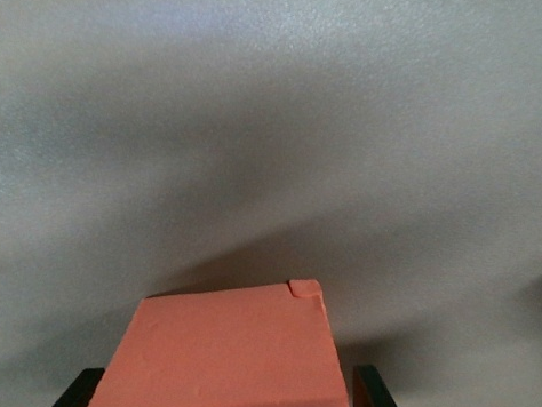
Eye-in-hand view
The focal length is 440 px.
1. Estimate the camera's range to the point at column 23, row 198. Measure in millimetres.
141mm
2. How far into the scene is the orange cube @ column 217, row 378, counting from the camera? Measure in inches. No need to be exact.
4in
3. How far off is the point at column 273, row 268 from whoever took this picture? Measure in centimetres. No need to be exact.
15cm
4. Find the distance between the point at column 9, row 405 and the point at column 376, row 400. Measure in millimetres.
138mm
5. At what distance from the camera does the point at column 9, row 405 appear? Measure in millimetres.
164mm
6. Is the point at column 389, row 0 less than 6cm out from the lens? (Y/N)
N
